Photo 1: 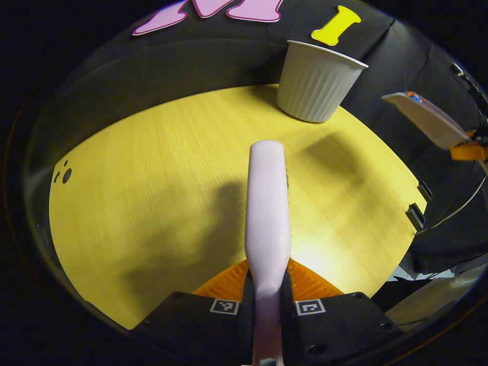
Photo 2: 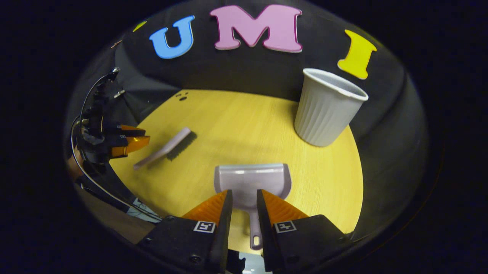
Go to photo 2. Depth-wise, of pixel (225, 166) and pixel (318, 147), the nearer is pixel (225, 166).
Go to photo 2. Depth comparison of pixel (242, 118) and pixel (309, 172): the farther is pixel (242, 118).
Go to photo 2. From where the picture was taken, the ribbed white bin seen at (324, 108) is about 27.1 cm away.
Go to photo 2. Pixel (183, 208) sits 26.1 cm from the camera.
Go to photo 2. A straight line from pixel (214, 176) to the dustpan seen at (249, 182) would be 9.8 cm long.
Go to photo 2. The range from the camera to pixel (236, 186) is 30.9 cm.
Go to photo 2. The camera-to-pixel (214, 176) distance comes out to 30.4 cm.
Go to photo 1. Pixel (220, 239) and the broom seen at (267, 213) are 9.7 cm apart.
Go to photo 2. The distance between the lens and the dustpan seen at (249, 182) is 31.4 cm.
